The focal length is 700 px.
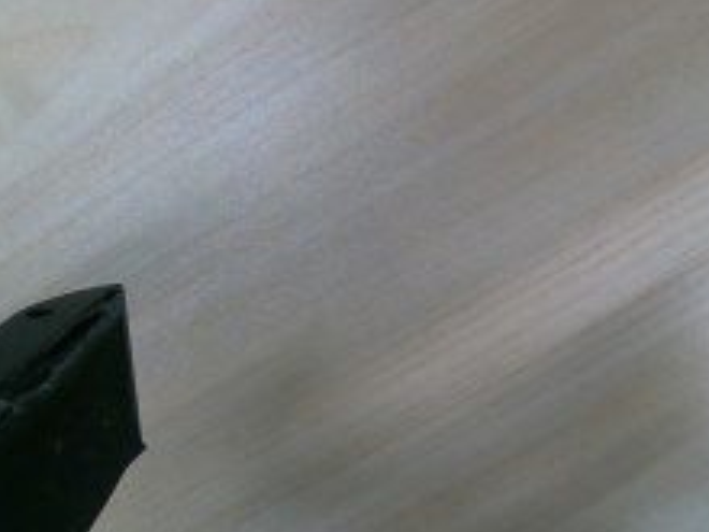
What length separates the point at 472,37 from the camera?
0.399 ft

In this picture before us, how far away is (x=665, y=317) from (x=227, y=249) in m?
0.077

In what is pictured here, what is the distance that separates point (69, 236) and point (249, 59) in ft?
0.149

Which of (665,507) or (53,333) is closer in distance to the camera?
(53,333)

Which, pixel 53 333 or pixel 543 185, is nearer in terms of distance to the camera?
pixel 53 333

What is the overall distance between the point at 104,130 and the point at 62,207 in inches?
0.62

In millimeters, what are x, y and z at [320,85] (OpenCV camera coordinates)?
(-6, -32, 125)

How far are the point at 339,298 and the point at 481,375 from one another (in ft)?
0.092

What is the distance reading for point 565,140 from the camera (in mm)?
119

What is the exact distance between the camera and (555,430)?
117 mm

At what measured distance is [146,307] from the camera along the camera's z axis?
5.02 inches

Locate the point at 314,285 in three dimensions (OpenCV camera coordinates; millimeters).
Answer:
(-7, 3, 123)

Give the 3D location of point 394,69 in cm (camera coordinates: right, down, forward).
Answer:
(0.7, -3.4, 12.3)

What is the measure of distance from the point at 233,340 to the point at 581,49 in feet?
0.260

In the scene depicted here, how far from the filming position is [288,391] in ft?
0.404

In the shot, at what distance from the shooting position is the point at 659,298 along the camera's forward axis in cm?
11.5

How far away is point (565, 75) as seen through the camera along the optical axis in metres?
0.119

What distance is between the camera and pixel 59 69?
0.132m

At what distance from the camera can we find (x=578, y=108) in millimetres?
119

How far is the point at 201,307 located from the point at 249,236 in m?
0.015

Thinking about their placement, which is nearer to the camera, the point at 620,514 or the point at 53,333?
the point at 53,333
